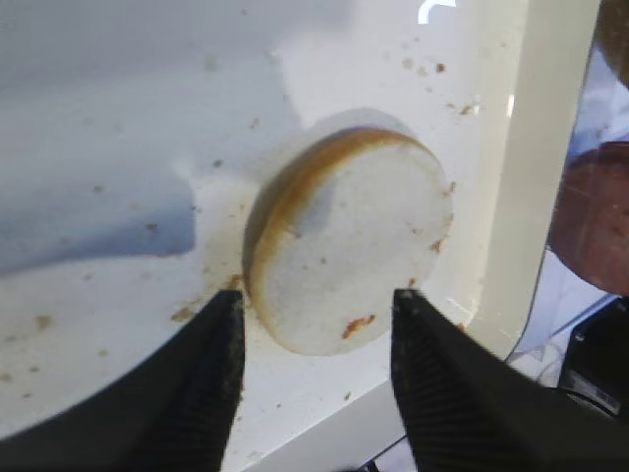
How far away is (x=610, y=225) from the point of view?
0.225m

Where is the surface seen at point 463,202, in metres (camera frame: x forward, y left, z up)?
(0.221, -0.068, 0.005)

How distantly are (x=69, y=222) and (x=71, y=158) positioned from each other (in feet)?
0.056

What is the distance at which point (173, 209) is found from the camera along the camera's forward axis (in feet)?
0.454

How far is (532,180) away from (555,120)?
30mm

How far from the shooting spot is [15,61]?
10.3 cm

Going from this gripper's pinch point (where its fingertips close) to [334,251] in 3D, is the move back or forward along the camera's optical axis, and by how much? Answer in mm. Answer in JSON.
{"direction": "forward", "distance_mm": 44}

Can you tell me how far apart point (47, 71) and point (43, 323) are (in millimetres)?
67

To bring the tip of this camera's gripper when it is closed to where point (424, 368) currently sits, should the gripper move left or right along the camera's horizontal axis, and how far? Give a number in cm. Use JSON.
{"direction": "right", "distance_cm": 2.0}

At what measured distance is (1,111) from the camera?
105 mm

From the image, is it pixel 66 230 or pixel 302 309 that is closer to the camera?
pixel 66 230

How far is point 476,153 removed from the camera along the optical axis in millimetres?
211

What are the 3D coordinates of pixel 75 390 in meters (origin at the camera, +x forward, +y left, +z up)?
(0.146, 0.072, -0.053)

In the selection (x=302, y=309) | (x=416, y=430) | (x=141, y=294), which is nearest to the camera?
(x=416, y=430)

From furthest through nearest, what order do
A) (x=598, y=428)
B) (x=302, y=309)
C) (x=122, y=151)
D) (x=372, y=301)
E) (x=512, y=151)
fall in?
(x=512, y=151), (x=372, y=301), (x=302, y=309), (x=122, y=151), (x=598, y=428)

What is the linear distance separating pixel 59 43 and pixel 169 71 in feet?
0.082

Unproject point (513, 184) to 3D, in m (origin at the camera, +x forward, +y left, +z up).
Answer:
(0.227, -0.093, 0.014)

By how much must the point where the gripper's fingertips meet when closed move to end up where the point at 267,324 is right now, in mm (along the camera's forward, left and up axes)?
(43, 17, -10)

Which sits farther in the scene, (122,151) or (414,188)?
(414,188)

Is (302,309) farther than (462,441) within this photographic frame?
Yes

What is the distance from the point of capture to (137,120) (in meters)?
0.122

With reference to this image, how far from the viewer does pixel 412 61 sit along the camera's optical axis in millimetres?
167

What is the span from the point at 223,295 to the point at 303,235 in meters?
0.047

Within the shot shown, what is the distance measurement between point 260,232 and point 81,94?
67mm

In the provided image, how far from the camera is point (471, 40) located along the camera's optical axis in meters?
0.180

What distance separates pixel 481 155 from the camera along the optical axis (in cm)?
21.3

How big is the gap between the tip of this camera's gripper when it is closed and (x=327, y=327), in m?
0.062
